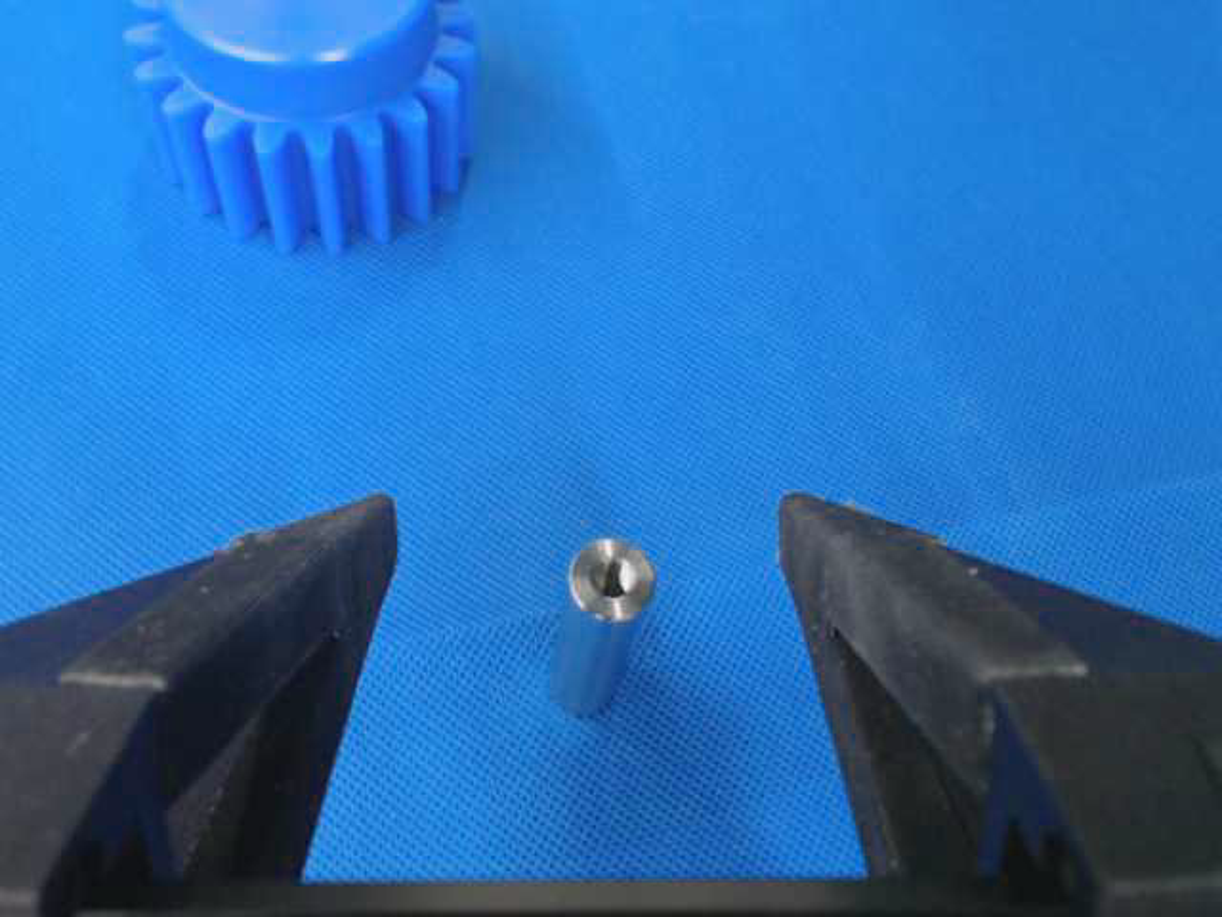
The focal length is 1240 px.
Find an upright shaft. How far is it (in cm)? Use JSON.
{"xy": [602, 623], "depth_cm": 17.3}
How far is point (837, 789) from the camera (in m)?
0.212
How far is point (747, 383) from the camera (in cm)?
25.0
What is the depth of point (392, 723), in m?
0.210
